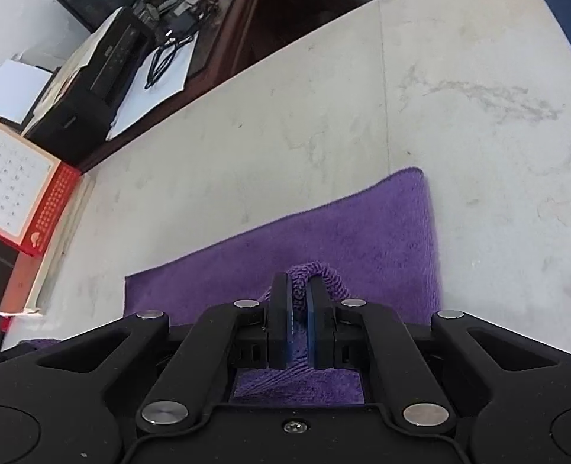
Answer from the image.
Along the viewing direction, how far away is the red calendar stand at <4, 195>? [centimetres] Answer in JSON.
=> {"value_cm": 62.9}
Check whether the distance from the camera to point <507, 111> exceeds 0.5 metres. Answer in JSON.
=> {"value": false}
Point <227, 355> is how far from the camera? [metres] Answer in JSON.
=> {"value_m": 0.082}
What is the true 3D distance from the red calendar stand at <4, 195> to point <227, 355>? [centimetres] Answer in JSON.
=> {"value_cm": 71.5}
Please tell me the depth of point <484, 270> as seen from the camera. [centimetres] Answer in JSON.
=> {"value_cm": 22.8}
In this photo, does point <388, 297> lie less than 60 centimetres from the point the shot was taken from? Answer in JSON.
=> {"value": true}
